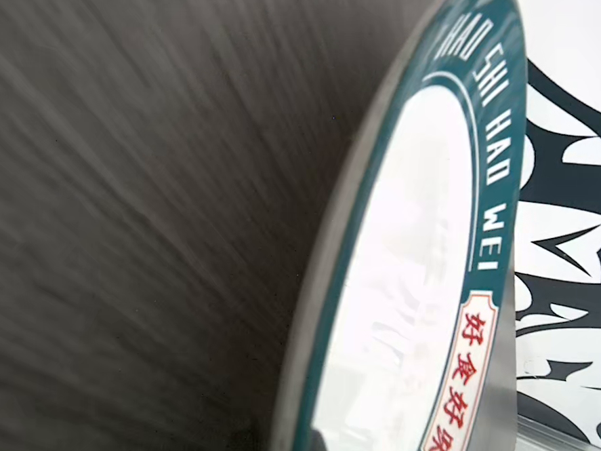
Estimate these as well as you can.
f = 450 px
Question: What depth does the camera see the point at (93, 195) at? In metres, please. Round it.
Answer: 0.06 metres.

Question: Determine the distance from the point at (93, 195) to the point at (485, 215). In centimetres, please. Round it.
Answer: 18 centimetres.

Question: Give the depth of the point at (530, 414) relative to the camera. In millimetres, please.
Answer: 883 millimetres.

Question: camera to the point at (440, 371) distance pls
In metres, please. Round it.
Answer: 0.21 metres.

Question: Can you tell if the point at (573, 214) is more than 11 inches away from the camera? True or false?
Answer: True.

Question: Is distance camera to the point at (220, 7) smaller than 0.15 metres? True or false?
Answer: True.

